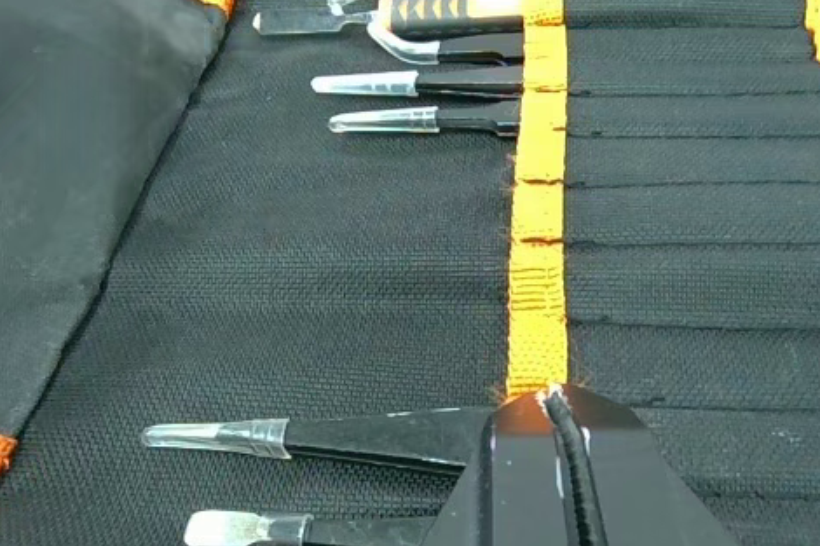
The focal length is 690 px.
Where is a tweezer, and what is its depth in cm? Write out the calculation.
Pixel: (496, 119)
Opposite edges: (330, 119), (519, 119)
Apparent span = 519 - 330 = 189 px
Real span ≈ 4.5 cm
Depth = focal length × real span / apparent span = 690 × 4.5 / 189 = 16.4 cm
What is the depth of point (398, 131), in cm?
16.0
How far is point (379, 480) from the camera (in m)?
0.11
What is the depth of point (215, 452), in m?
0.12
